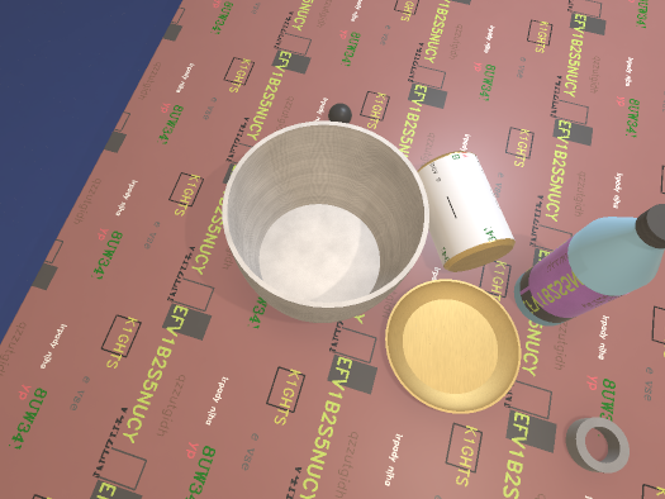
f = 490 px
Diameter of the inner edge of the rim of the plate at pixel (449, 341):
0.132 m
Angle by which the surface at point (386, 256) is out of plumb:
16 degrees
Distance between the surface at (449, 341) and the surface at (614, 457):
0.178 m
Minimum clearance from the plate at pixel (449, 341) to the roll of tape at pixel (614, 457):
0.067 m
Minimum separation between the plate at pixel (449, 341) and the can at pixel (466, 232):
0.008 m
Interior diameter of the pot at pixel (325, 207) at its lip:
0.170 m
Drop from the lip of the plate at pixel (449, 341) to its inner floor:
0.009 m
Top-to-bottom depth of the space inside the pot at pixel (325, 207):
0.125 m
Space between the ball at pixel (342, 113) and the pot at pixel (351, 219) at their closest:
0.090 m
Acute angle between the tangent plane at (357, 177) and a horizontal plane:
81 degrees
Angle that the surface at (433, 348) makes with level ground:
0 degrees
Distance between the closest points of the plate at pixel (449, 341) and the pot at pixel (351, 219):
0.021 m
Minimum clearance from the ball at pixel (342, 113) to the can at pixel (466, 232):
0.109 m
